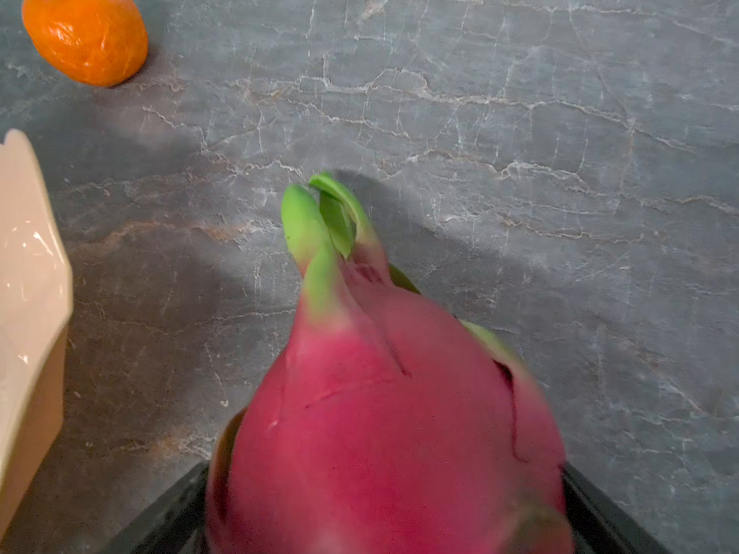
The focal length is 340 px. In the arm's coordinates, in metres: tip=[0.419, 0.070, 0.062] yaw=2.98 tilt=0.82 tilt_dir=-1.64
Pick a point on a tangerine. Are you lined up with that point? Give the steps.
Tangerine: pixel (87, 34)
Where the gripper would land if it went straight down: (378, 485)
Offset right in the image ≈ -0.166 m
Offset up in the image ≈ 0.209 m
Image right, in the arm's axes = (cos(yaw), sin(yaw)) = (cos(2.98), sin(2.98)) = (-0.987, 0.161)
Image up, in the arm's axes = (-sin(yaw), cos(yaw)) = (-0.161, -0.987)
Move = offset right · image right + offset up · image up = -0.166 · (-0.987, 0.161) + 0.209 · (-0.161, -0.987) = (0.130, -0.233) m
Goal = tip + move = (0.419, 0.070) + (0.130, -0.233) = (0.549, -0.163) m
Length of the move = √(0.130² + (-0.233)²) = 0.267 m
Lined up (within 0.02 m)? 0.267 ≥ 0.02, so no
